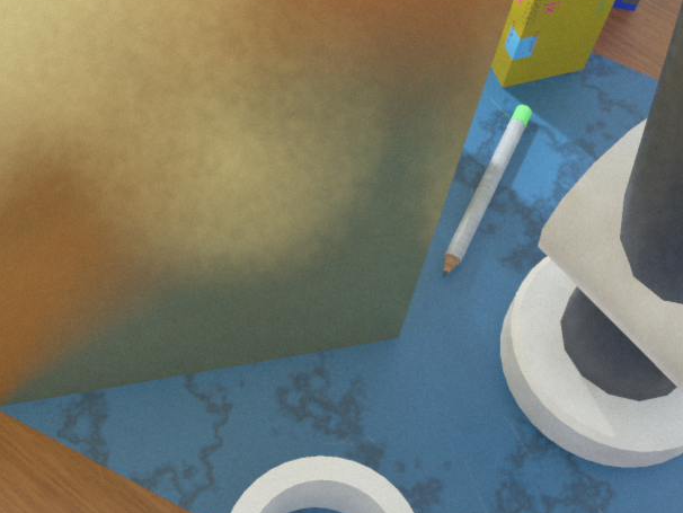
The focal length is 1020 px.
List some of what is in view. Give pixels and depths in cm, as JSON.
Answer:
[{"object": "marker", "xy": [486, 188], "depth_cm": 66.6}]

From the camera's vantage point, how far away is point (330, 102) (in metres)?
0.400

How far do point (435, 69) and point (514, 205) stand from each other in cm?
29.1

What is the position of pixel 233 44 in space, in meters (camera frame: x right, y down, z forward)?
(-0.038, -0.074, 0.358)

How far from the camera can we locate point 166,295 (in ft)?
1.657

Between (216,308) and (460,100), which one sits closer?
(460,100)

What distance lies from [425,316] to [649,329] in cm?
17.1

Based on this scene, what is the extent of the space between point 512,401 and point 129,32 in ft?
1.157

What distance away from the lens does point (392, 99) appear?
16.06 inches

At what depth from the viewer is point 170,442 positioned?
0.571 meters

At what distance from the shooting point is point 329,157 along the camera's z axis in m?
0.433

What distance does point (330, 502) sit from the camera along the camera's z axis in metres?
0.551

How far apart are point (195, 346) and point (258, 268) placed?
8.4 cm

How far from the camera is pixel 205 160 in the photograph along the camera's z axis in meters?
0.414

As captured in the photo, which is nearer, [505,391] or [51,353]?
[51,353]

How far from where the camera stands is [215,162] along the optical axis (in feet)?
1.369

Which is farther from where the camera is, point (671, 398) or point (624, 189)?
point (671, 398)

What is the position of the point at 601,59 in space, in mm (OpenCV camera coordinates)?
(190, -144, 748)
